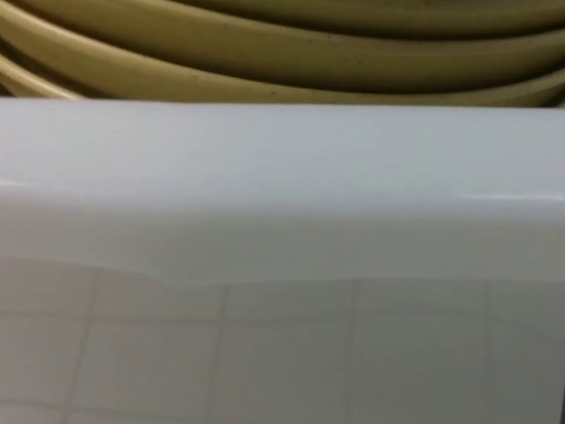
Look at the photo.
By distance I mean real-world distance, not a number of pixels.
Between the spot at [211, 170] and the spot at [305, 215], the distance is 0.02 m.
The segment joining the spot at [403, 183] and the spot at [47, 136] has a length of 0.06 m.
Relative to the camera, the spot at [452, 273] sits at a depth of 0.13 m.
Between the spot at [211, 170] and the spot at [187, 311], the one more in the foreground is the spot at [211, 170].
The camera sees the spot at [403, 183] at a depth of 0.12 m.
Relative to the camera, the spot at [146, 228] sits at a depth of 0.13 m.
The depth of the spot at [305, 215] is 0.12 m.
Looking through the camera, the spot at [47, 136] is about 0.13 m away.
